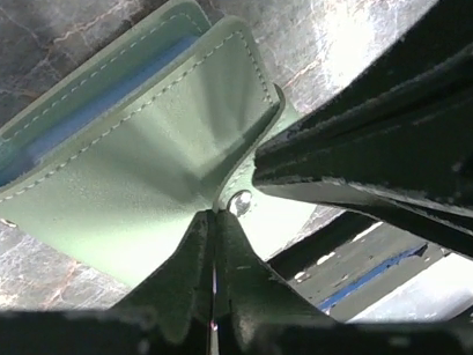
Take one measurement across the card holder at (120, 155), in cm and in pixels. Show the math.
True size ≈ 7.7 cm
Edge pixels: (35, 236), (254, 40)
Apparent size = sqrt((254 - 35)^2 + (236 - 40)^2) = 294 px
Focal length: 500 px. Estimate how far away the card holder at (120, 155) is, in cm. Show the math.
Distance from the camera = focal length * true size / apparent size = 500 * 7.7 / 294 = 13.1 cm
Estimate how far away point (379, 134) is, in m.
0.087
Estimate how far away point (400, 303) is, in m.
0.401
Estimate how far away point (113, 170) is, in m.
0.127
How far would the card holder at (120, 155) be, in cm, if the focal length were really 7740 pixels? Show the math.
Distance from the camera = focal length * true size / apparent size = 7740 * 7.7 / 294 = 202.7 cm
